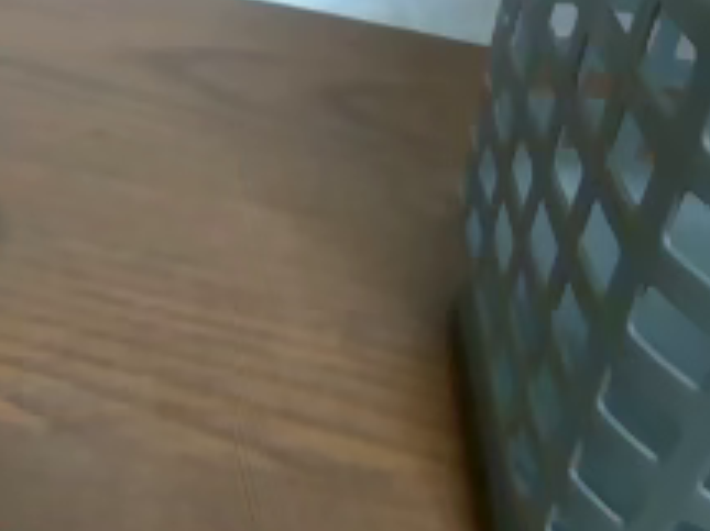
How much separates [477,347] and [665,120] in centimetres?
16.3

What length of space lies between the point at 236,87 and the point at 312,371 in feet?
0.652

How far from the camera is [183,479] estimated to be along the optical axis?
0.316 meters

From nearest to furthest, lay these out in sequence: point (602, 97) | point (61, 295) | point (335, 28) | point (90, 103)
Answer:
1. point (602, 97)
2. point (61, 295)
3. point (90, 103)
4. point (335, 28)

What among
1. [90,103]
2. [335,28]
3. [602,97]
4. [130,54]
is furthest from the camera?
[335,28]

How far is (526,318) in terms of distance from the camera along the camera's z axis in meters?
0.302

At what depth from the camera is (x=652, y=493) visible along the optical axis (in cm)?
23.5

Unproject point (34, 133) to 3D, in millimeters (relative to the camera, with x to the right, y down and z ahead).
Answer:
(-136, -56, 444)

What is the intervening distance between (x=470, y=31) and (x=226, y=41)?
0.497ft

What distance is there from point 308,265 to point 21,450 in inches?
5.76

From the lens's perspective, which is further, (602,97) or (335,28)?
(335,28)

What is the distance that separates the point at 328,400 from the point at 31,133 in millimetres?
183

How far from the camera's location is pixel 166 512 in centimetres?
30.5

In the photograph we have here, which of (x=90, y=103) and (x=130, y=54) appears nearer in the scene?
(x=90, y=103)

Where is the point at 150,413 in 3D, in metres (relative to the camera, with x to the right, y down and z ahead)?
(-0.065, 0.047, 0.334)

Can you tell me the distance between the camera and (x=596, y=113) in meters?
0.260

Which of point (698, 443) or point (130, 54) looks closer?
point (698, 443)

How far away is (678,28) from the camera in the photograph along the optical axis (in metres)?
0.209

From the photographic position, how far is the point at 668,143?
0.206 m

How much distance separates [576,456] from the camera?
0.844ft

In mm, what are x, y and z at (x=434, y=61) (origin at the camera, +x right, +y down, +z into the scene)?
(42, -113, 600)

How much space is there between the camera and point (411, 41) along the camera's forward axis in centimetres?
61.4
